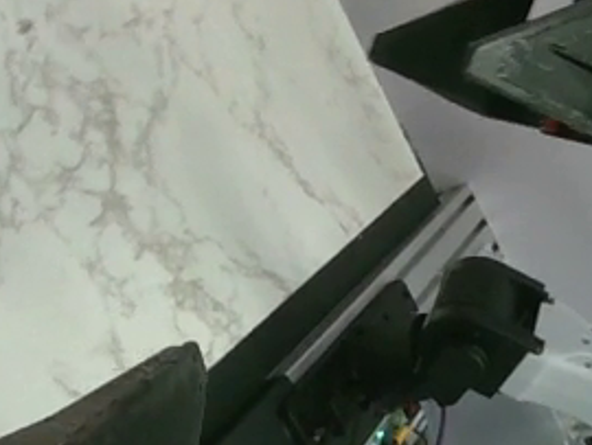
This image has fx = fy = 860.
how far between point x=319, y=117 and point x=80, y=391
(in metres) Around 0.33m.
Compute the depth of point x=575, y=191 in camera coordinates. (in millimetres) Roughly 829mm.
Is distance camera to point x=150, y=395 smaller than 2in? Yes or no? no
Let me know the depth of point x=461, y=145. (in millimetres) 862mm.
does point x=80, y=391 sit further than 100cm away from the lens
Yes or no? no
